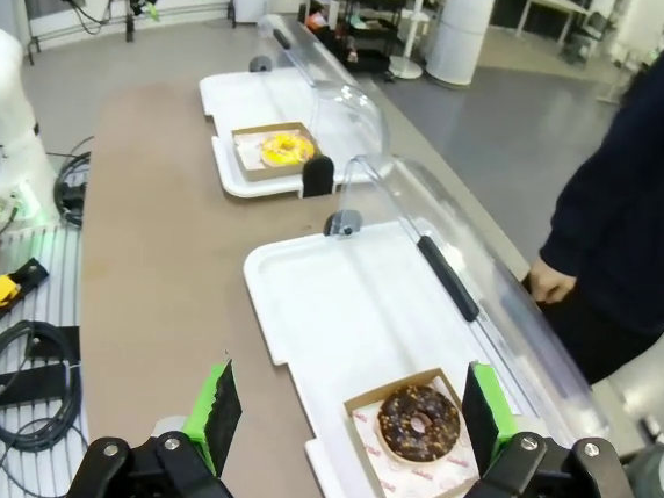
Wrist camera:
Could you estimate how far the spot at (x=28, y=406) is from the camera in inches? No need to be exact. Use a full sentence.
The camera is separated from the spot at (x=28, y=406) by 20 inches.
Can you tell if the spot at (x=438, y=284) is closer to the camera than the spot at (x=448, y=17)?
Yes.
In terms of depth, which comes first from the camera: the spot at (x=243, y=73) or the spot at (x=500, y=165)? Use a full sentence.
In this photo, of the spot at (x=243, y=73) and the spot at (x=500, y=165), the one closer to the camera is the spot at (x=243, y=73).
